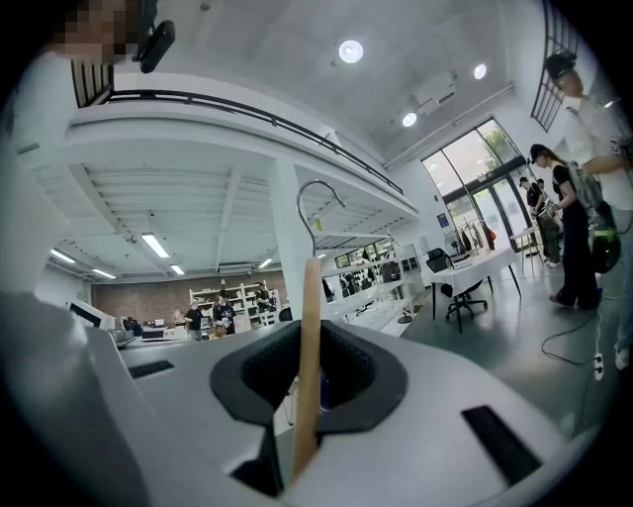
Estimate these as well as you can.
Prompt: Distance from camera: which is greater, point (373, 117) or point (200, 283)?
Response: Measured from the camera, the farther of point (373, 117) and point (200, 283) is point (200, 283).

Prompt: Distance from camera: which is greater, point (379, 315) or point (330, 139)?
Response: Measured from the camera, the farther of point (379, 315) and point (330, 139) is point (330, 139).

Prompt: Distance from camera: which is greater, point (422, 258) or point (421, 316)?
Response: Measured from the camera, the farther of point (422, 258) and point (421, 316) is point (422, 258).

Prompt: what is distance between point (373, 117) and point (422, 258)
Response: Point (373, 117) and point (422, 258) sit about 4.90m from each other.

